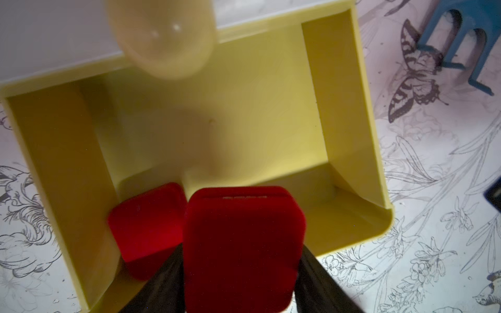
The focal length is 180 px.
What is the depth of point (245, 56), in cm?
14.7
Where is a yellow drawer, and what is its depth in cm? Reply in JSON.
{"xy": [268, 120], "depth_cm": 15.6}
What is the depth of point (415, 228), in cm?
17.9
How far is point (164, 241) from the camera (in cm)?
13.0
